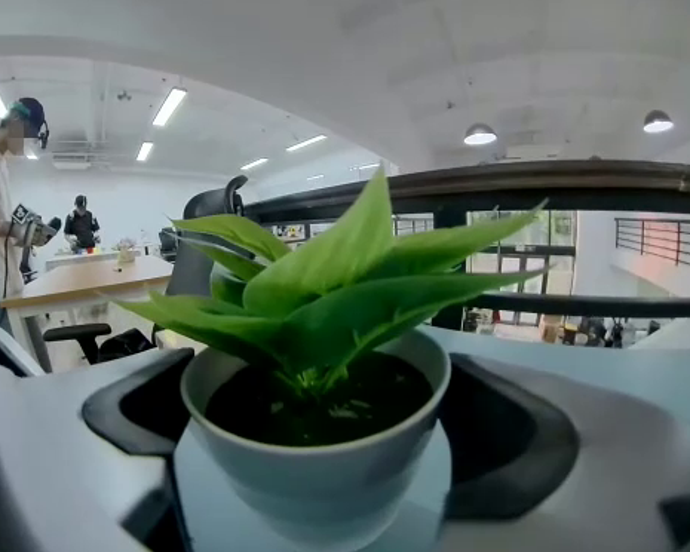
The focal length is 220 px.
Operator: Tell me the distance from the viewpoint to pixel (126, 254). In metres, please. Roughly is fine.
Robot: Approximately 1.04 metres.
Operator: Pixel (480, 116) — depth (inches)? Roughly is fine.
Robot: Approximately 142 inches.
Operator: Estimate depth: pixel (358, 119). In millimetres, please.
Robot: Approximately 2822 millimetres.
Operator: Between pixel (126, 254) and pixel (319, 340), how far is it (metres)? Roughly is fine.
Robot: Approximately 1.69 metres.
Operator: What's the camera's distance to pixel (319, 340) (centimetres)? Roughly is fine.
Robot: Approximately 8 centimetres.
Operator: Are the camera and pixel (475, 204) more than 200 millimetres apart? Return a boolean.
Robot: True
